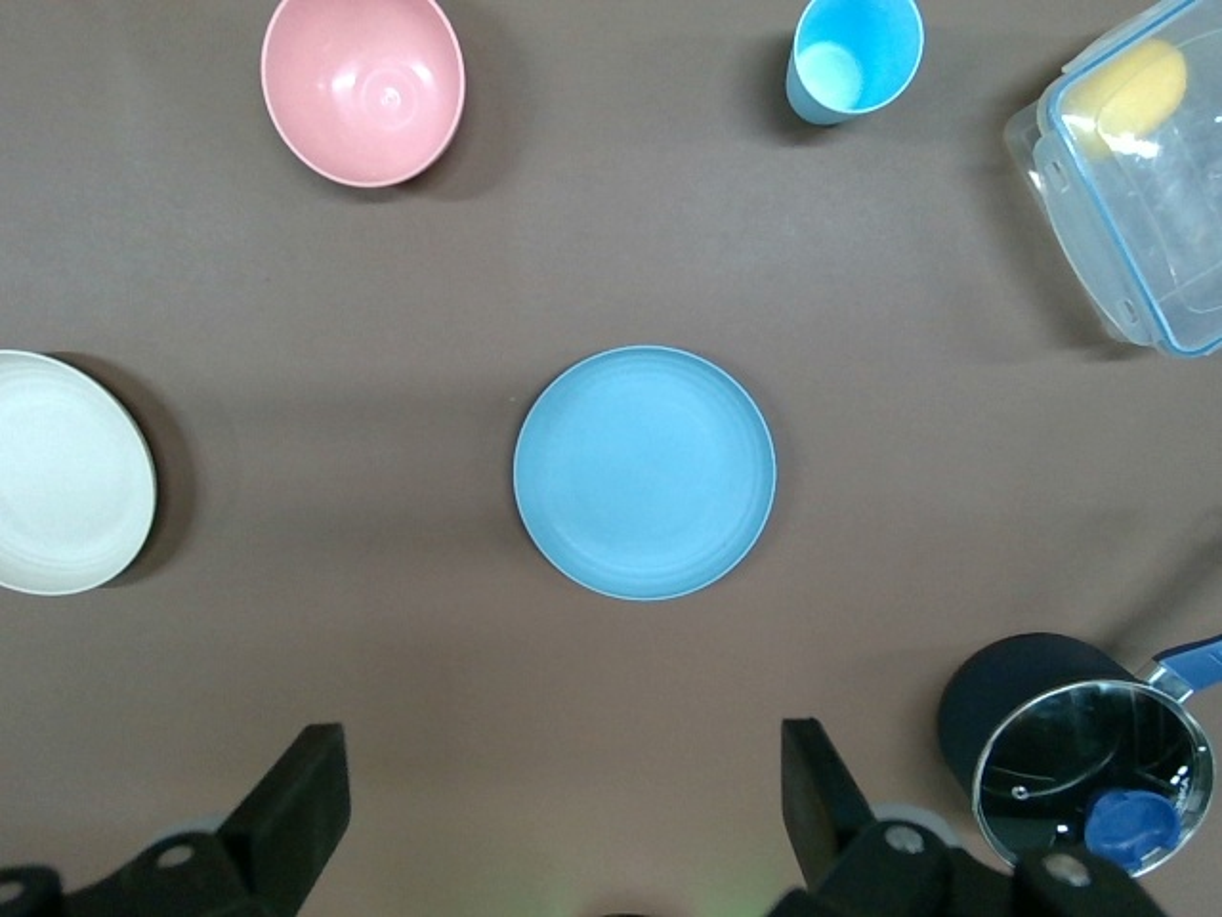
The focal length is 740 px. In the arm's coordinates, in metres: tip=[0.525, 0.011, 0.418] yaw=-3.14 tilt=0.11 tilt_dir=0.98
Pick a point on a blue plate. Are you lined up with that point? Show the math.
Blue plate: pixel (646, 459)
Where the gripper would land: (630, 426)
Offset right in the image: about 0.012 m
Offset up in the image: about -0.026 m
Image right, in the arm's axes = (cos(yaw), sin(yaw)) = (cos(-3.14), sin(-3.14)) = (-1.000, -0.002)
Image up, in the arm's axes = (-sin(yaw), cos(yaw)) = (0.002, -1.000)
Move = offset right * image right + offset up * image up = 0.012 * (-1.000, -0.002) + (-0.026) * (0.002, -1.000) = (-0.012, 0.026) m
Target = tip + move = (0.525, 0.011) + (-0.012, 0.026) = (0.513, 0.037) m
Distance to move = sqrt((-0.012)^2 + 0.026^2) = 0.029 m
Lined up (within 0.02 m)? 0.029 >= 0.02, so no
